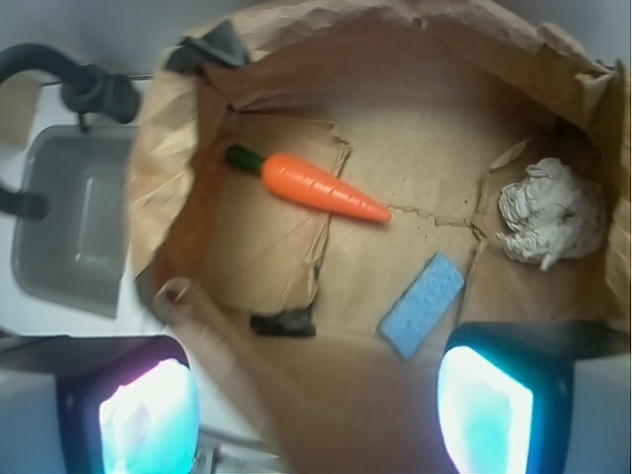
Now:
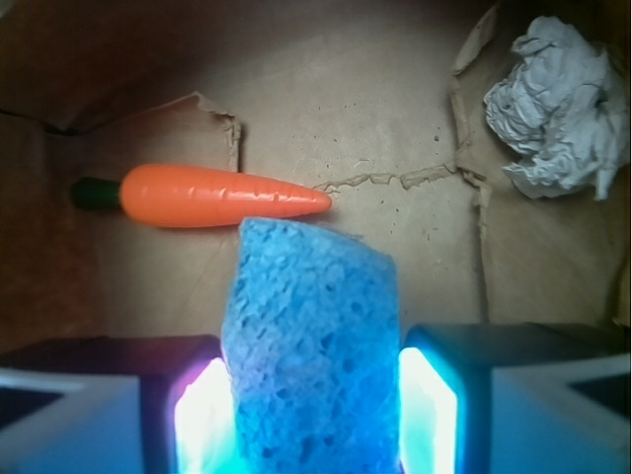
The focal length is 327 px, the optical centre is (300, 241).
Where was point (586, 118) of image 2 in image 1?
[552, 223]
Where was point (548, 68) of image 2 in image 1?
[540, 188]
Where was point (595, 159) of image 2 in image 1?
[547, 247]
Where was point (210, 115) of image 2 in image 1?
[334, 137]
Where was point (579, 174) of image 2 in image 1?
[535, 252]
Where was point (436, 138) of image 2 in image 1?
[466, 201]
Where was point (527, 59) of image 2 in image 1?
[531, 179]
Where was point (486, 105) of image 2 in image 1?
[501, 193]
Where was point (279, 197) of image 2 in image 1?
[362, 205]
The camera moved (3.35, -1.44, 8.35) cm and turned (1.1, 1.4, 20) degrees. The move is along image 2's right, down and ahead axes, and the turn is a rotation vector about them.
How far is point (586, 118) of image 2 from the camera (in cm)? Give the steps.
Match in image 1: (552, 223)
Lens distortion: too large to triangulate
Depth by eye: about 9.8 cm
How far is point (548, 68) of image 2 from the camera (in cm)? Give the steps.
Match in image 1: (540, 188)
Lens distortion: too large to triangulate
Depth by eye: about 9.9 cm
